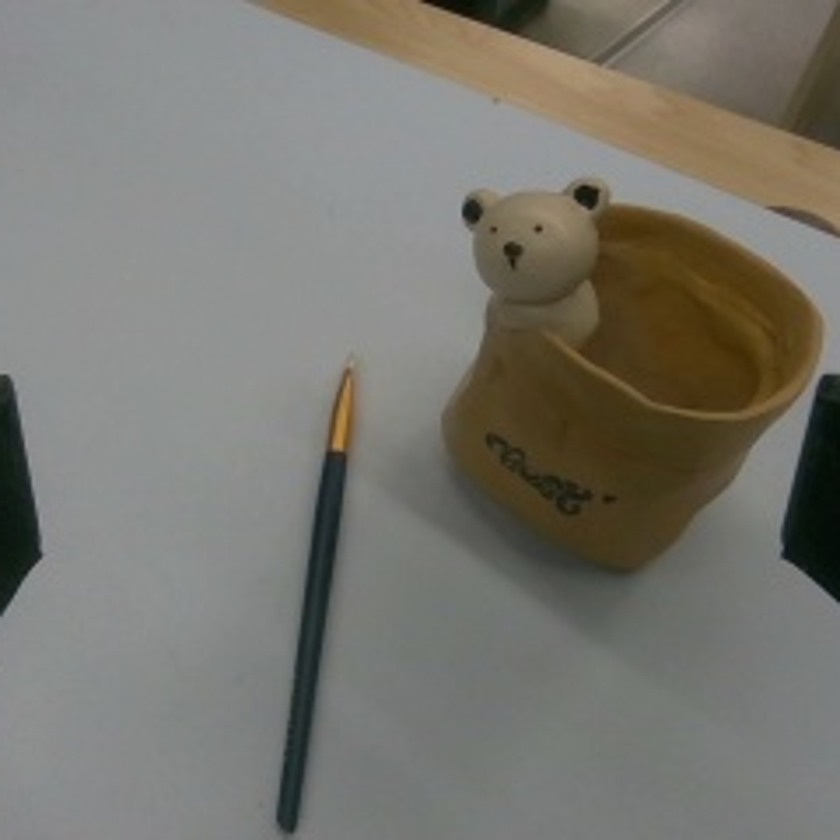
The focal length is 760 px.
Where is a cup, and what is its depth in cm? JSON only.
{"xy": [638, 411], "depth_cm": 17.1}
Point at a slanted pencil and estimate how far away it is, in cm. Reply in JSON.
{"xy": [316, 593], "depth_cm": 21.8}
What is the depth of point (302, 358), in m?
0.277
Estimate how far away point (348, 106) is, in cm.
37.6
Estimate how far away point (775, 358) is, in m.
0.194
